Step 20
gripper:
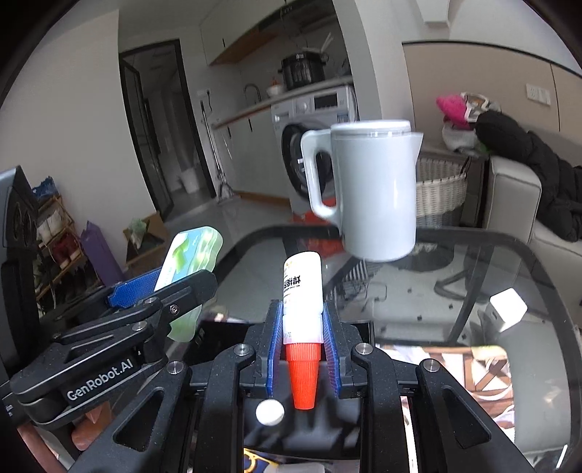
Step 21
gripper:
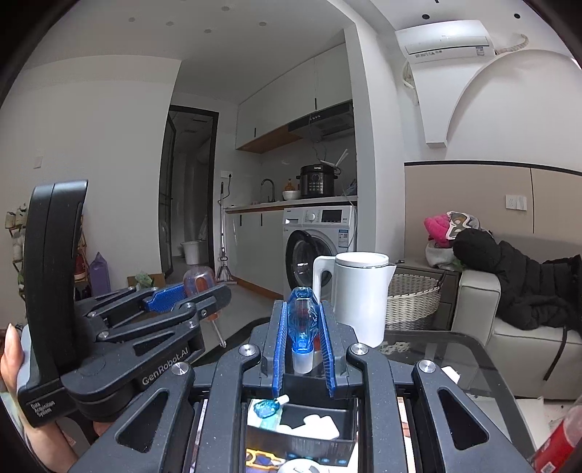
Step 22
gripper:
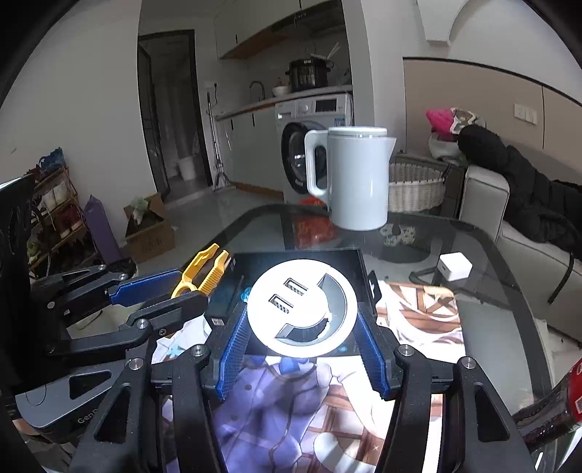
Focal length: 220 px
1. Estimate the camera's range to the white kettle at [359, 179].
around 433 mm
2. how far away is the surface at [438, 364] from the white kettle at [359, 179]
around 420 mm
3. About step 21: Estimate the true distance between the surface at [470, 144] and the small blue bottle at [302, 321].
around 1786 mm
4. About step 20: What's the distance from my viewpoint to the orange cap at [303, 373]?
around 96 mm
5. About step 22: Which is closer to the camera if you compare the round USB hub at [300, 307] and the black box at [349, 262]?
the round USB hub
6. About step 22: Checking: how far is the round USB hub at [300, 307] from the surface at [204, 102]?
around 2698 mm
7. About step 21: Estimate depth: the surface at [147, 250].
around 1460 mm
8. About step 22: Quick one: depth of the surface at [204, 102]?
around 1908 mm
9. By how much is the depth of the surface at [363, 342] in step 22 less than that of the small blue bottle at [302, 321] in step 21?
25 mm
